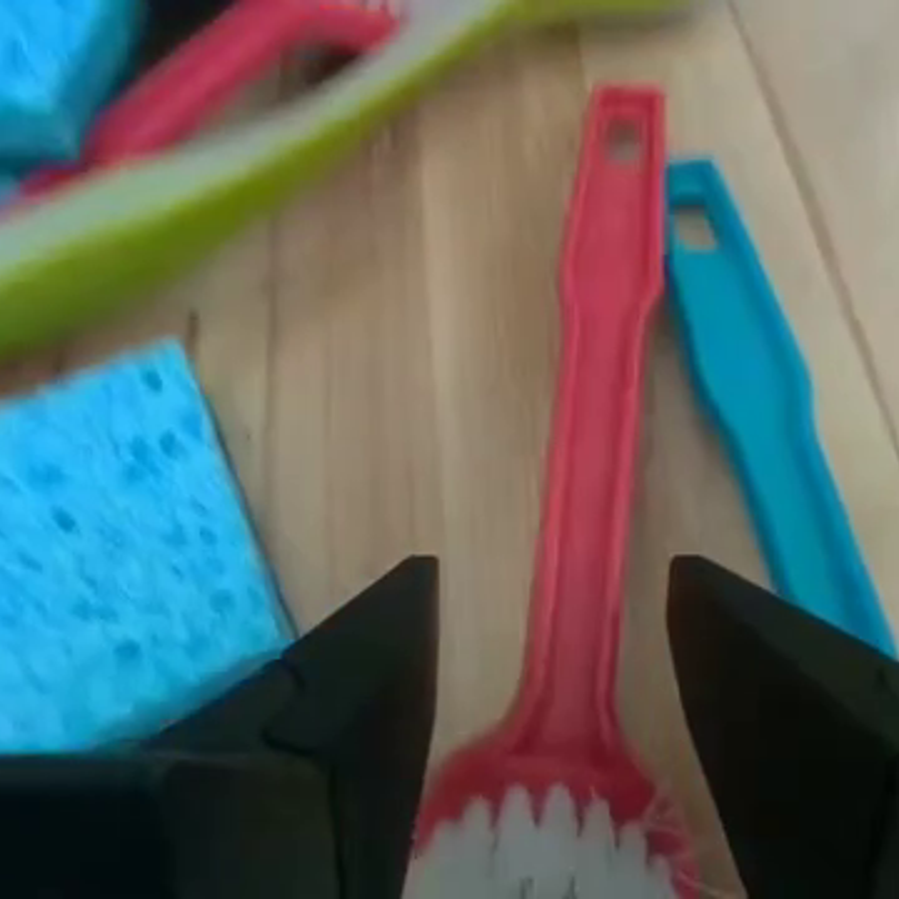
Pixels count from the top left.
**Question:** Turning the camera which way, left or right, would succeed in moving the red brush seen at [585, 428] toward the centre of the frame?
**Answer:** right

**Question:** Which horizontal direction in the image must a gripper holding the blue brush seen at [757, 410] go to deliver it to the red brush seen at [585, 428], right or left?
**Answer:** left

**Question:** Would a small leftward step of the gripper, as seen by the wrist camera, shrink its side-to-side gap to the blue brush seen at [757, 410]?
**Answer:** no

